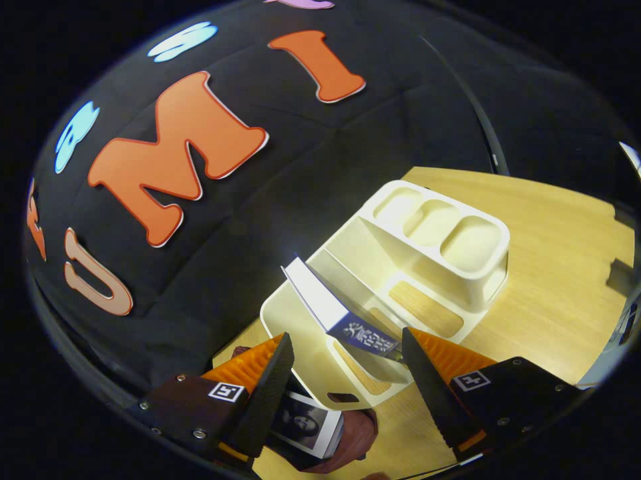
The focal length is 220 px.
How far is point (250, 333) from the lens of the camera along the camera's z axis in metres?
0.607

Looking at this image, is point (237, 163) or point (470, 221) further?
point (237, 163)

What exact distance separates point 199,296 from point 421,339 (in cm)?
54.0

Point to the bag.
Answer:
(356, 435)

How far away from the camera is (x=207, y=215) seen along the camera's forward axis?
40.4cm

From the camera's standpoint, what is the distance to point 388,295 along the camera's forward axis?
0.393m

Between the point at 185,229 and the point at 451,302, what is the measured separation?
53.6 centimetres

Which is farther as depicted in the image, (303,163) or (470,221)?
(303,163)

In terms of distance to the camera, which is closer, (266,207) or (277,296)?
(277,296)

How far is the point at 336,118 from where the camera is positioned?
425 millimetres

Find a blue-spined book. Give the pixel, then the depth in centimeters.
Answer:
(342, 313), 15.6 centimeters

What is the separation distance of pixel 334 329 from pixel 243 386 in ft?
0.306

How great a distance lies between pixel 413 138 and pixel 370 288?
20.90 inches

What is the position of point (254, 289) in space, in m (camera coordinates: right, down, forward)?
(-0.181, 0.150, 0.550)

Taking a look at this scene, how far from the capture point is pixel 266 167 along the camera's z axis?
1.360 ft

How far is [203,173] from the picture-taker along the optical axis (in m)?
0.360

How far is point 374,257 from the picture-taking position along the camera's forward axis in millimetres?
372

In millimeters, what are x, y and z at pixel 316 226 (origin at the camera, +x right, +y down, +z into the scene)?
(-11, -39, 543)

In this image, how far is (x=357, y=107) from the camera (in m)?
0.429

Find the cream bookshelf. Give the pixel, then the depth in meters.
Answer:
(443,233), 0.246 meters
